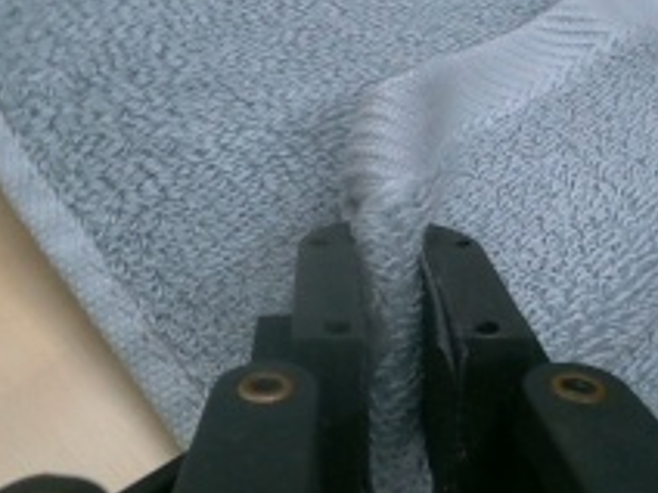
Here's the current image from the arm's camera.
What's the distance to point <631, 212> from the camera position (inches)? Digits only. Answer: 6.3
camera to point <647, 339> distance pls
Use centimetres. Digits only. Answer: 13.7
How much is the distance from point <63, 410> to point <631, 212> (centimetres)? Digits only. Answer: 13.0
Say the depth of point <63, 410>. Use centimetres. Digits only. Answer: 9.8
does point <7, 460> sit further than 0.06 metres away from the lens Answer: yep
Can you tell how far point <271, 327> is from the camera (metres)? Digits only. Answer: 0.089
